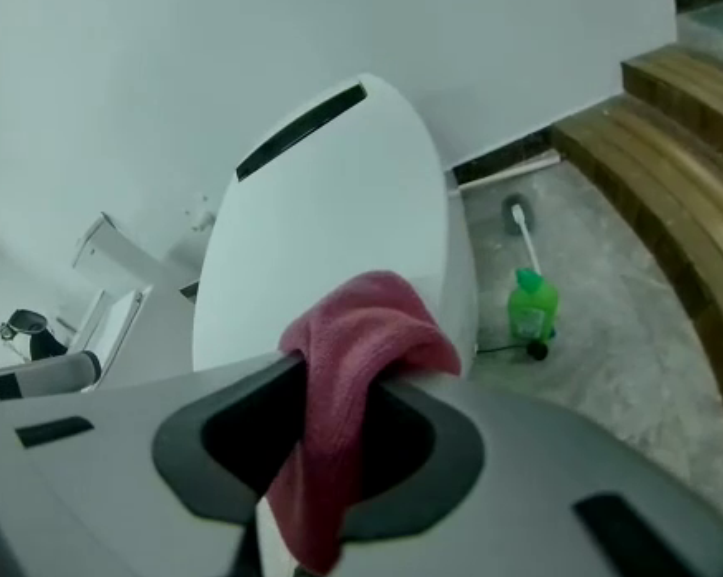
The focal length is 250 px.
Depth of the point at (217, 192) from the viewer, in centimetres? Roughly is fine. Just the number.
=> 79
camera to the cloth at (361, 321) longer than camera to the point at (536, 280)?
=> No
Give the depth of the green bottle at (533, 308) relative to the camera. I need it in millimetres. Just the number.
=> 373
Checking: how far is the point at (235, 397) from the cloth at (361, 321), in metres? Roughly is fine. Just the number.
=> 0.05
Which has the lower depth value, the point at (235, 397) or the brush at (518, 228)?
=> point at (235, 397)
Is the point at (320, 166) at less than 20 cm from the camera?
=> No
